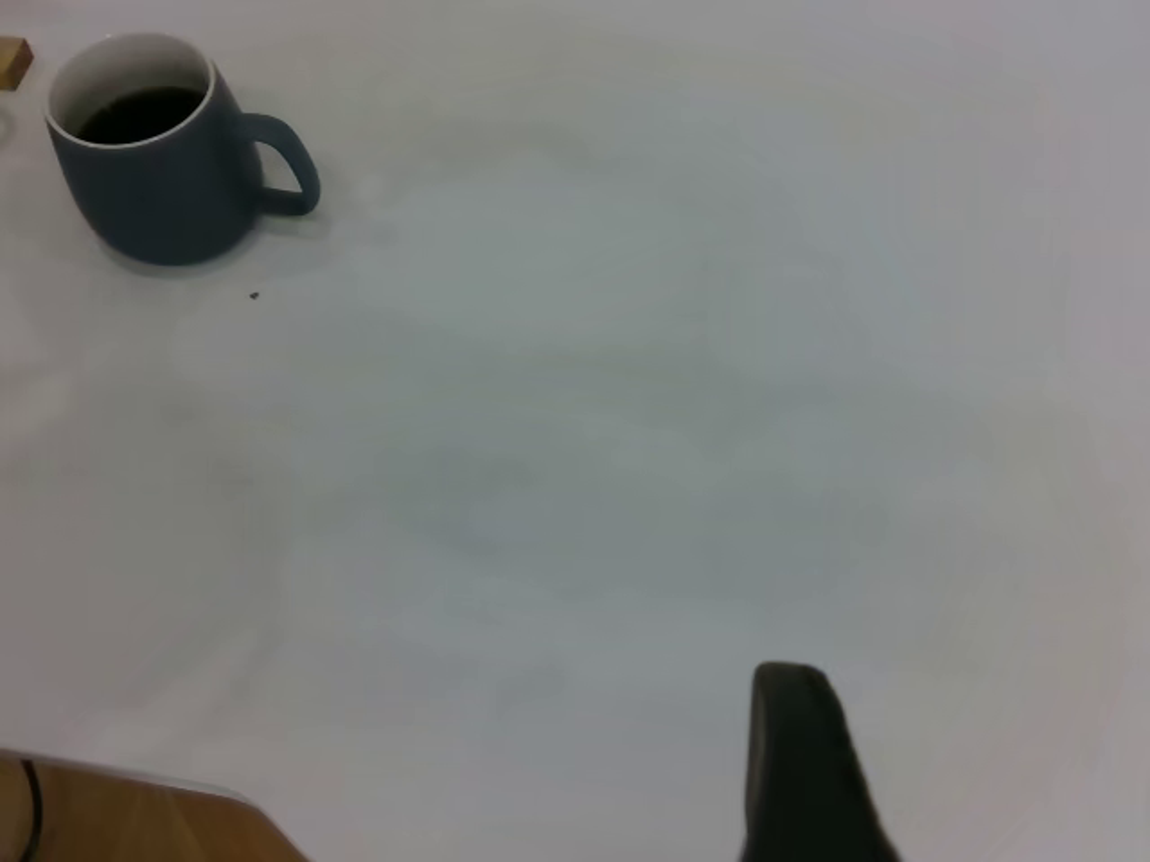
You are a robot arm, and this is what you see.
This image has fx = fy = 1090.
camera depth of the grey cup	21 inches
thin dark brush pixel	No thin dark brush in view
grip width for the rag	Rag not visible
